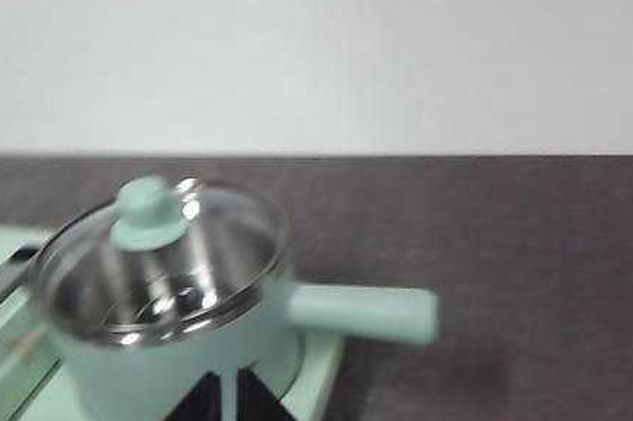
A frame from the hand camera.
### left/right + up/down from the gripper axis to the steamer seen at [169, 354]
left by 0.030 m and down by 0.109 m

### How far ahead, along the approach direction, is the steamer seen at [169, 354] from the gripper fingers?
about 0.192 m

